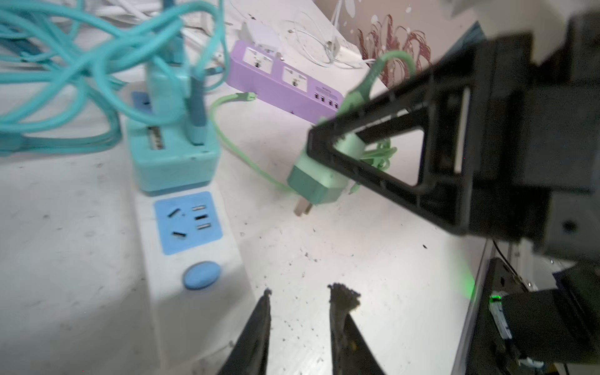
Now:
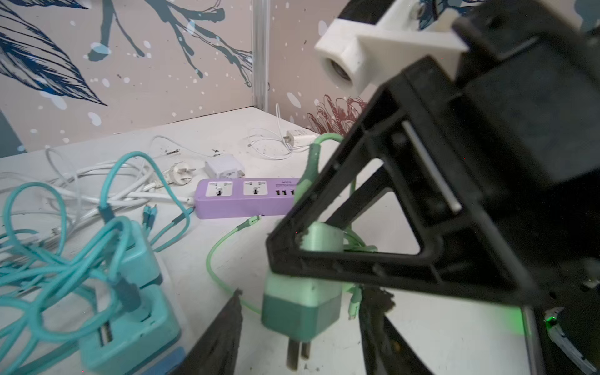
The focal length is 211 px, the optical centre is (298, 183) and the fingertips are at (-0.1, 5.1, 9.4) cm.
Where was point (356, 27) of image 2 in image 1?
out of view
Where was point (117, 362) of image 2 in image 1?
[161, 173]
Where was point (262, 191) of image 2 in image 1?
[301, 86]
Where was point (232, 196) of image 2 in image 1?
[270, 75]
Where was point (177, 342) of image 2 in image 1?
[206, 186]
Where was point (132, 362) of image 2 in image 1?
[170, 182]
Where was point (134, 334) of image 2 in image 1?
[186, 154]
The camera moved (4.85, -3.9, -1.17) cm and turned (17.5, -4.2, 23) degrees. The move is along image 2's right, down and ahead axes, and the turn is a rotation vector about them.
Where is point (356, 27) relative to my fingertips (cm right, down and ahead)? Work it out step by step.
Match in image 1: out of view, so can't triangulate
Depth ≈ 10.7 cm
Right of the camera ≈ 2.9 cm
Down from the camera ≈ -7.4 cm
Offset = (right, down, depth) − fingertips = (2.9, -7.4, 10.7) − (-0.1, 5.1, 9.4) = (3.0, -12.5, 1.3) cm
Is that point where the fingertips would close? no
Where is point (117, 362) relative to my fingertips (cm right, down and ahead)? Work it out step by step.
Match in image 1: (161, 173)
Lens distortion: small
Corrected for the turn = (161, 173) rotated by (-17.5, 4.2, -23) degrees = (193, 290)
Parallax in x = 193 − 117 = 76 px
Pixels from centre = 193 − 298 = -105 px
Depth = (focal length × move right − pixels from centre × move ahead) / parallax = (211 × 4.85 − (-105) × (-1.17)) / 76 = (1023.35 − 122.85) / 76 = 900.5 / 76 = 11.8 cm
Right of the camera ≈ -10.2 cm
Down from the camera ≈ 9.4 cm
Offset = (right, down, depth) − fingertips = (-10.2, 9.4, 11.8) − (-0.1, 5.1, 9.4) = (-10.1, 4.3, 2.4) cm
Is that point where the fingertips would close? no
